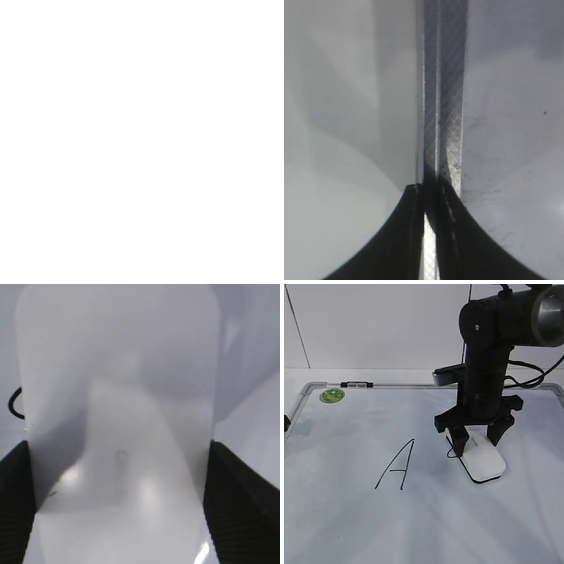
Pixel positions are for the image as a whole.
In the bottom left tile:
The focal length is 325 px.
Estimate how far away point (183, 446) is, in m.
0.112
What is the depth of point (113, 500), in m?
0.117
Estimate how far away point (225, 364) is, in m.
0.143
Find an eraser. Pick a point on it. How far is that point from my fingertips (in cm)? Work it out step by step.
Where the fingertips would meet: at (119, 460), depth: about 12.1 cm
Eraser: at (117, 378), depth: about 10.5 cm
Ahead = object depth - fingertip depth = 10.5 - 12.1 = -1.6 cm
Right of the fingertips: about -0.1 cm
Down from the fingertips: about -3.0 cm
Distance = sqrt(ahead^2 + right^2 + down^2) = sqrt((-1.6)^2 + (-0.1)^2 + (-3.0)^2) = 3.4 cm
